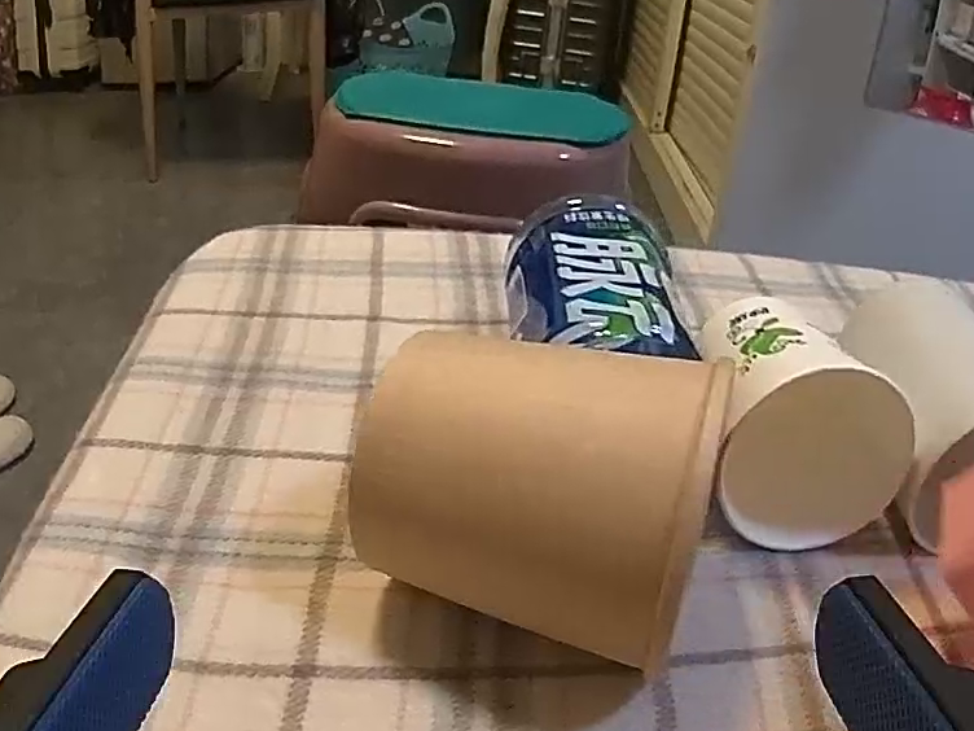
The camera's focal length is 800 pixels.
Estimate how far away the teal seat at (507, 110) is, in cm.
84.4
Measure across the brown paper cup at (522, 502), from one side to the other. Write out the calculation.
Physical size ≈ 7.0 cm
Edge pixels: (491, 614), (566, 347)
Size in pixels = √((566 − 491)² + (614 − 347)²) = 277 px
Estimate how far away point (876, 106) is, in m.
1.19
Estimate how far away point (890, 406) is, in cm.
23.3
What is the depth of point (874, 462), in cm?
24.3
